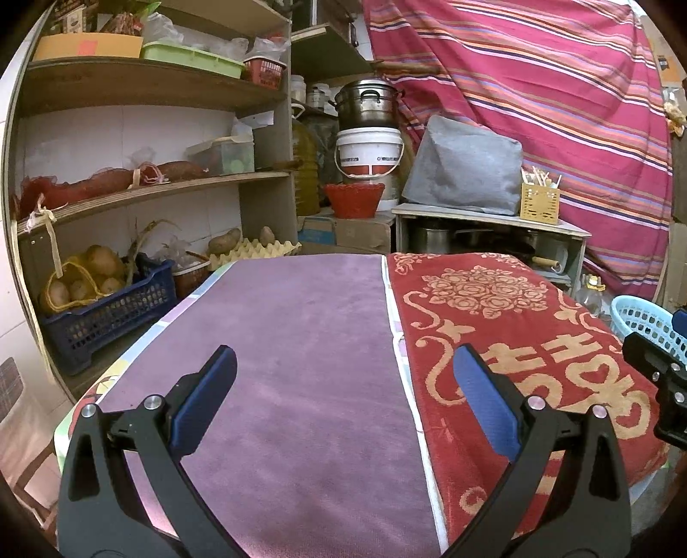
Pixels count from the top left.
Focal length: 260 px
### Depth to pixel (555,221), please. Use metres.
0.693 m

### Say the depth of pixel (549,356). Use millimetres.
230 mm

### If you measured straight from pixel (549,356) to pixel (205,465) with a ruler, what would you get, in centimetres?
36.2 cm

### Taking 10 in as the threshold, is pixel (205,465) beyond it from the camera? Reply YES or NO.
NO

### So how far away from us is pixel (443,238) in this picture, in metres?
0.982 m

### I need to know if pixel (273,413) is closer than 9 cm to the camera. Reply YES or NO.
NO

